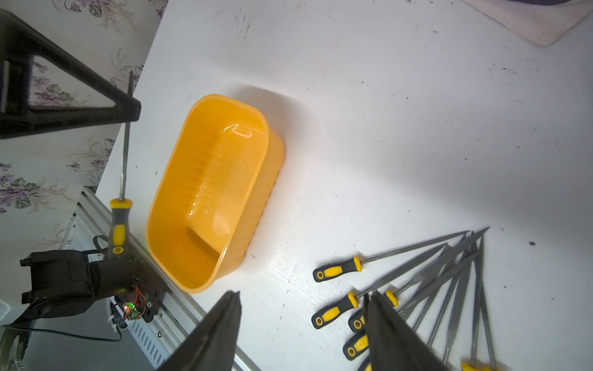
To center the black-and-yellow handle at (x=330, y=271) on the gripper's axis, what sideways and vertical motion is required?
Right 39 mm, then down 113 mm

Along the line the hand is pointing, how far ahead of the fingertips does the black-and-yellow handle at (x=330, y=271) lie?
Approximately 120 mm

